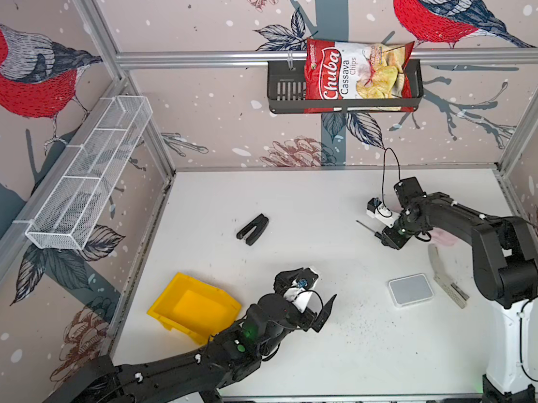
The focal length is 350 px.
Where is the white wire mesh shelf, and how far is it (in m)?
(62, 218), 0.710 m
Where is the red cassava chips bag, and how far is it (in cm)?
(335, 69), 89.1 cm
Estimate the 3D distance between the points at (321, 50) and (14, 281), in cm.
80.9
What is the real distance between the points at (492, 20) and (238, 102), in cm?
73.0
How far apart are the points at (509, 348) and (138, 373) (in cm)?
59.7
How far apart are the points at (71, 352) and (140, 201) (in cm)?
51.8
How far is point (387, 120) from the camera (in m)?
1.15
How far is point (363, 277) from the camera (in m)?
0.97
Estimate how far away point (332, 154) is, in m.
1.24
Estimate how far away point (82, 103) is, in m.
0.85
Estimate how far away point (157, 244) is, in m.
1.06
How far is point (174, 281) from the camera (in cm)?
89.1
